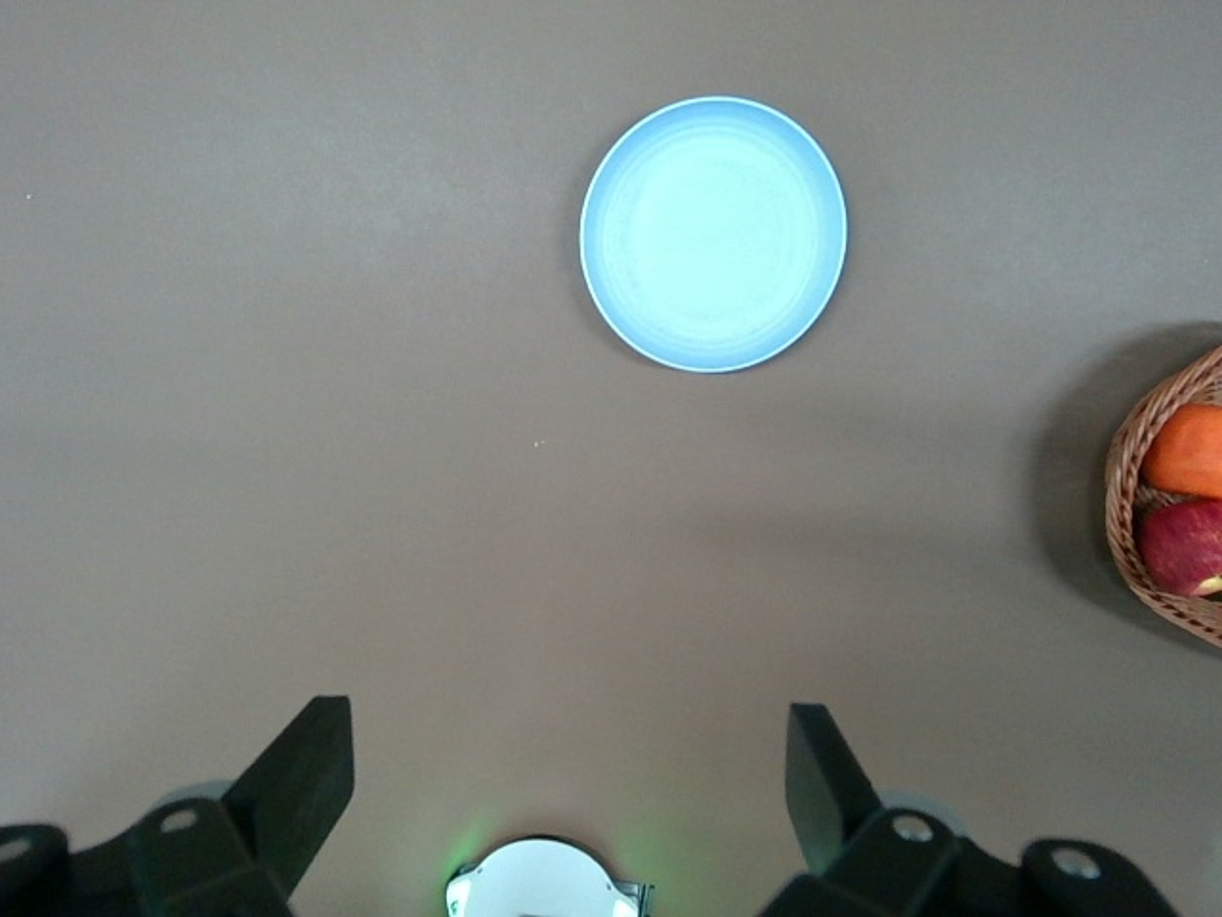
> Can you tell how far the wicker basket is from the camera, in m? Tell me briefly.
Estimated at 0.547 m.
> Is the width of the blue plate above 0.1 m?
yes
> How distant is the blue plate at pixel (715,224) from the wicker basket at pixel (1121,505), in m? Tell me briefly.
Around 0.370 m.
